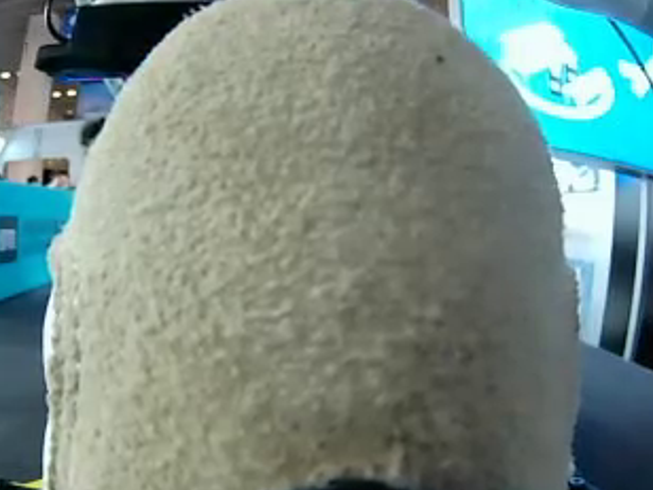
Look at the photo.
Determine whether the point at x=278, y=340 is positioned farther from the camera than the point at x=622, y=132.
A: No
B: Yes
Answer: A: No
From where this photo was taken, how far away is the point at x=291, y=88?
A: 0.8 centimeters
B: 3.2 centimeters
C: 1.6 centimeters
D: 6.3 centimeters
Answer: D: 6.3 centimeters
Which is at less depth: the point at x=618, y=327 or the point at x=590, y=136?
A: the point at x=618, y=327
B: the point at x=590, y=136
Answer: B: the point at x=590, y=136
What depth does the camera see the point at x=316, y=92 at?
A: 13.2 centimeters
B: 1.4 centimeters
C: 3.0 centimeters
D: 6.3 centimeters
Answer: D: 6.3 centimeters
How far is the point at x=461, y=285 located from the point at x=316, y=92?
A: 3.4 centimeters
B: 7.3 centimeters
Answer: A: 3.4 centimeters
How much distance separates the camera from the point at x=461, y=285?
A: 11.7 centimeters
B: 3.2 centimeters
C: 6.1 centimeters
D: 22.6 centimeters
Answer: C: 6.1 centimeters
